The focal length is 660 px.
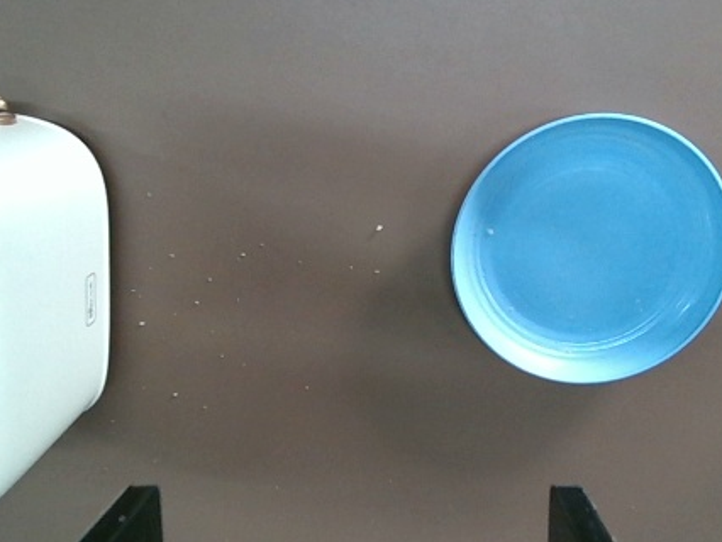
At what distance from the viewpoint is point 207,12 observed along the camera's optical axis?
0.441 metres

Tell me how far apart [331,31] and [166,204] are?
172 millimetres

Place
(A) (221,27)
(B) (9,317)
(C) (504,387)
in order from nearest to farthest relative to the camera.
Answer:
(B) (9,317) → (A) (221,27) → (C) (504,387)

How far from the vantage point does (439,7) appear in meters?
0.429

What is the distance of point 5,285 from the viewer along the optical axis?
365 mm

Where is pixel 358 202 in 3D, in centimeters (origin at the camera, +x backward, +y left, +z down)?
(-47.6, 0.1, -5.0)

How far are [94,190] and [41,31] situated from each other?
4.50 inches

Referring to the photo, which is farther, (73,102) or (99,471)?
(99,471)

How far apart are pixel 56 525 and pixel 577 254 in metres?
0.494

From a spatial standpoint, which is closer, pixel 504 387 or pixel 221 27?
pixel 221 27

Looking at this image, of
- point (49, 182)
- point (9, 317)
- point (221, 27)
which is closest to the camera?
point (9, 317)

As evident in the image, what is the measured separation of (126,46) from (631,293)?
0.399 meters

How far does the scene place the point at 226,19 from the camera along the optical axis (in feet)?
1.448

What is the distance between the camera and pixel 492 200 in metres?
0.456

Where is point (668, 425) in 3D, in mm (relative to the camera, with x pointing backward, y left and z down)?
(-518, -249, 125)

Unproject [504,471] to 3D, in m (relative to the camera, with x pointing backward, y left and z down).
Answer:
(-0.541, -0.119, 0.166)

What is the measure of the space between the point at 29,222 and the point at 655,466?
49.3 centimetres

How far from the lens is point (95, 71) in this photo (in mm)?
458

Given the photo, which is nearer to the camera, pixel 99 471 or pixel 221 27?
pixel 221 27

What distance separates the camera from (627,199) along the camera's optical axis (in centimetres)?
45.4

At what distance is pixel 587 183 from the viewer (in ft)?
1.485

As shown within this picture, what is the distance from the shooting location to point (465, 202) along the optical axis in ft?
1.453

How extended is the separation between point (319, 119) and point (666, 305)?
287mm
